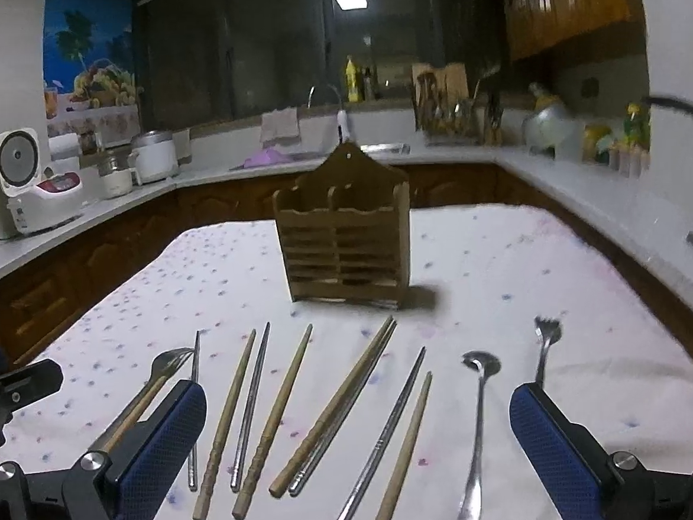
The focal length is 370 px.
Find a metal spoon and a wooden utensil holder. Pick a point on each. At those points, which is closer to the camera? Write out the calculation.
Metal spoon: at (485, 364), depth ≈ 30.5 cm
Wooden utensil holder: at (343, 236), depth ≈ 39.8 cm
Depths: 30.5 < 39.8
Closer: metal spoon
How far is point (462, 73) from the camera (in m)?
1.558
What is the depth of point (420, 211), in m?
0.719
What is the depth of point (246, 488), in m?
0.208
